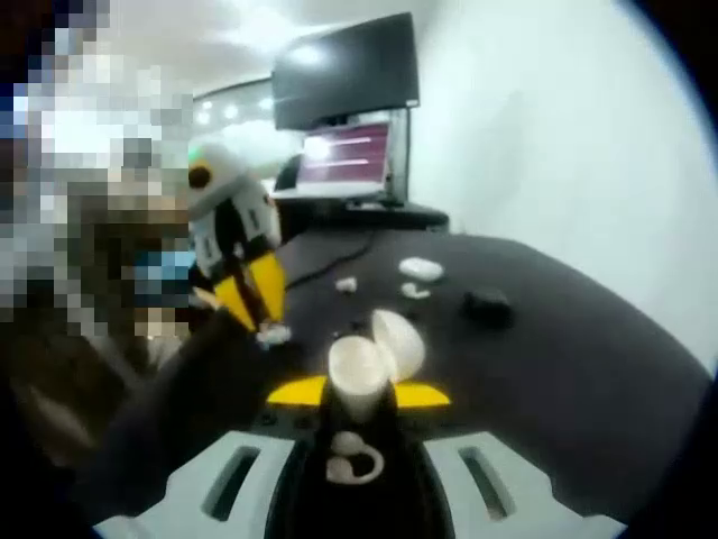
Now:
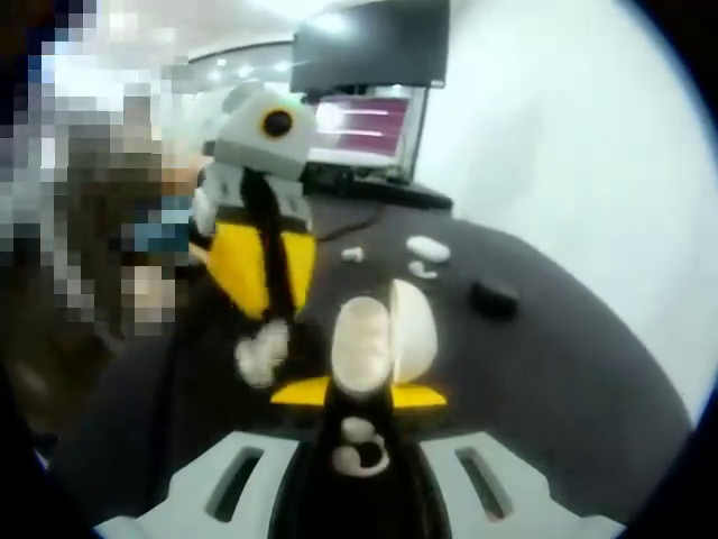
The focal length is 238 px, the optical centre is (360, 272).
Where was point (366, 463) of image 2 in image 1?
[359, 472]
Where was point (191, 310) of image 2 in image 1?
[197, 349]
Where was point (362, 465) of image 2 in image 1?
[355, 474]
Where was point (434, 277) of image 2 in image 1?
[427, 296]
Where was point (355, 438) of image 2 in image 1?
[346, 451]
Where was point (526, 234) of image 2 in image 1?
[522, 236]
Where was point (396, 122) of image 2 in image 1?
[380, 147]
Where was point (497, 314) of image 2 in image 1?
[493, 322]
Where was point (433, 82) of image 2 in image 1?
[408, 102]
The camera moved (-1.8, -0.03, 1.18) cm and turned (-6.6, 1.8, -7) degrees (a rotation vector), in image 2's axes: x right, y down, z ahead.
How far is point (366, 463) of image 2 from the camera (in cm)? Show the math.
Match in image 1: (359, 472)
Lens distortion: too large to triangulate
Depth by eye ≈ 7.9 cm
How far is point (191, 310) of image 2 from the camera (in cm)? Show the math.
Match in image 1: (197, 349)
Lens distortion: too large to triangulate
Depth by eye ≈ 15.2 cm
